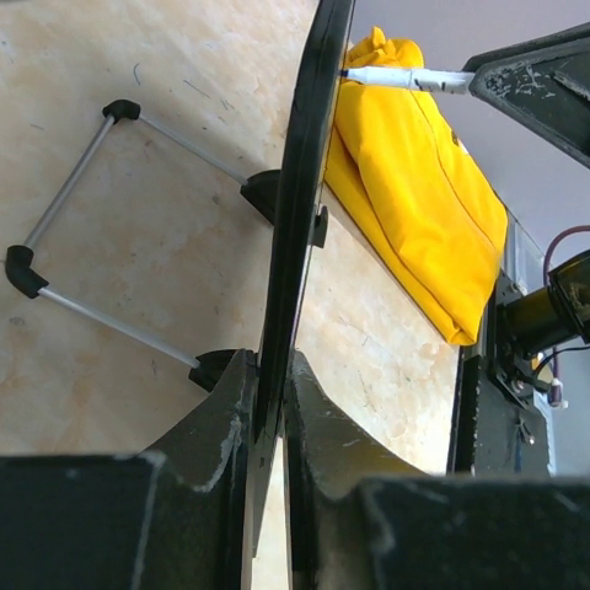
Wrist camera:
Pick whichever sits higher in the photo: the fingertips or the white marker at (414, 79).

The white marker at (414, 79)

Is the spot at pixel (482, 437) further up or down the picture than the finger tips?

Down

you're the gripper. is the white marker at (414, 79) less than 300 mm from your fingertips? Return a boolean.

True

